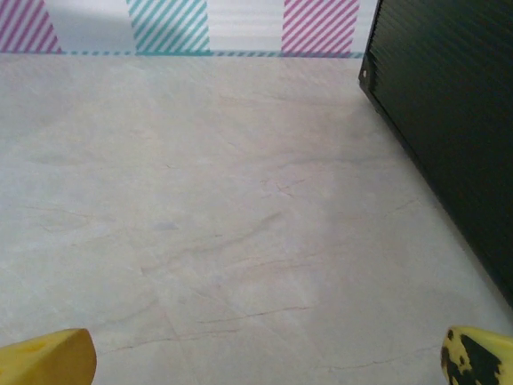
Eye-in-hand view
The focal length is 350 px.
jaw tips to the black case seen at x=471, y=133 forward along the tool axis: 5.2in
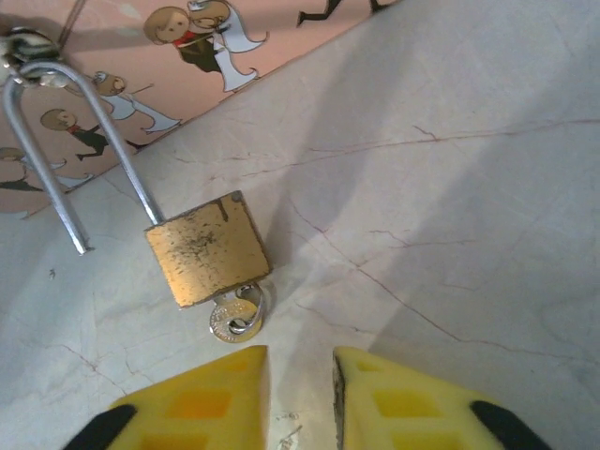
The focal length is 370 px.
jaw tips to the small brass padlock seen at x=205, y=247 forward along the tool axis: 0.8in
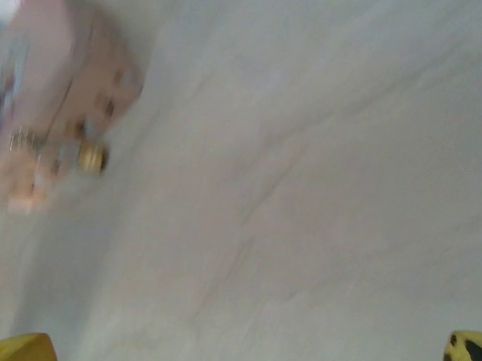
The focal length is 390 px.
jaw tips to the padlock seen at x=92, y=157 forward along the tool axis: 13.4in
